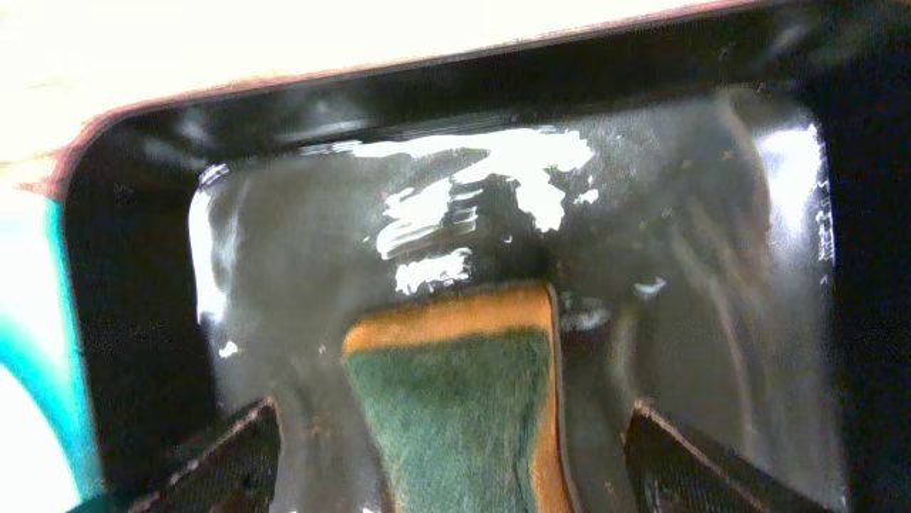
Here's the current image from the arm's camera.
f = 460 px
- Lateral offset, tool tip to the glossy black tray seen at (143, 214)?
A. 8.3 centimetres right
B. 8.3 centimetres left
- B.
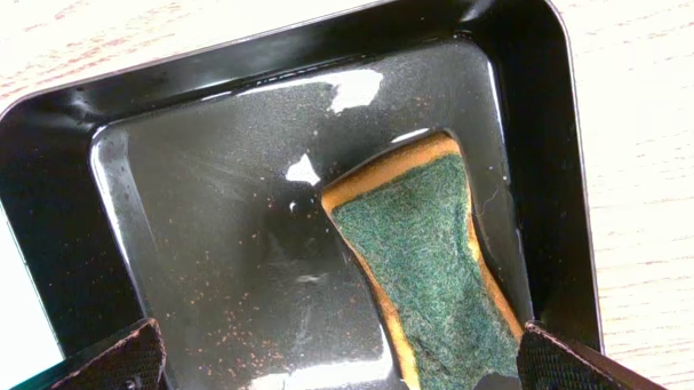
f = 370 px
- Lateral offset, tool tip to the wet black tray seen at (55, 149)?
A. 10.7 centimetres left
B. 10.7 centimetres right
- A.
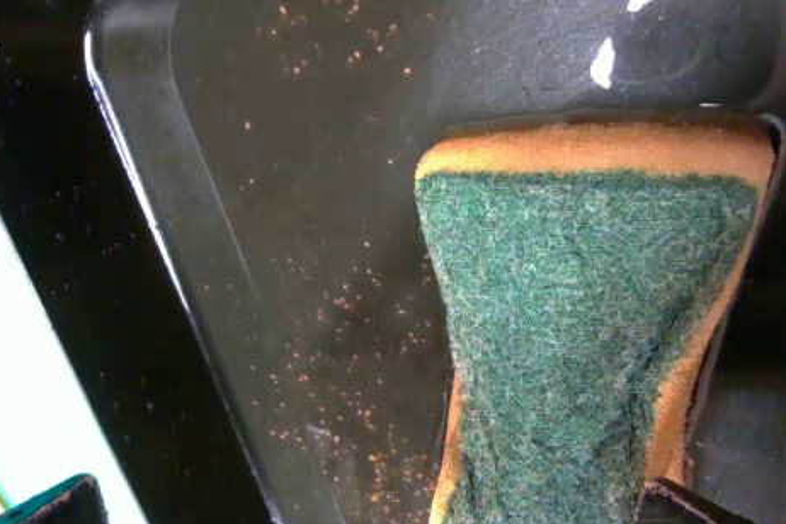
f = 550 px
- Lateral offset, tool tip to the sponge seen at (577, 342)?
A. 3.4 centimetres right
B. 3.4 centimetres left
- A.
